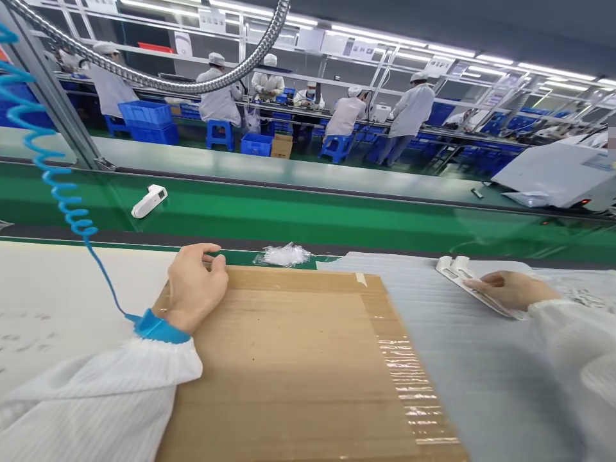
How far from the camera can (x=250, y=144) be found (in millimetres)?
2694

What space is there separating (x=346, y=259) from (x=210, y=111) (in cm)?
335.0

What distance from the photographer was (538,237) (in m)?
1.18

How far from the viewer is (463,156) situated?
18.067ft

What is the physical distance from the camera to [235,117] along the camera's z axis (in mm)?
2614

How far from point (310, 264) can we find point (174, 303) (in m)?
0.24

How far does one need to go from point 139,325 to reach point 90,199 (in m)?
0.72

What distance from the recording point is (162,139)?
253.9 centimetres

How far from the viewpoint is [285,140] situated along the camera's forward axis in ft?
8.36

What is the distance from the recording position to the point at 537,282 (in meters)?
0.37

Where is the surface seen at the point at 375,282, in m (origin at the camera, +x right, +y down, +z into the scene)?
(0.119, 0.123, 0.386)

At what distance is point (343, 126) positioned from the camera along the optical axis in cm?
293.3

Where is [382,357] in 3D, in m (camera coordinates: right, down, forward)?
(0.095, 0.219, 0.279)

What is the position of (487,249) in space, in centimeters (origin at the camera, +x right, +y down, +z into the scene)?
(108.9, 15.2, 139.5)

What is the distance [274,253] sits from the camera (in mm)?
354
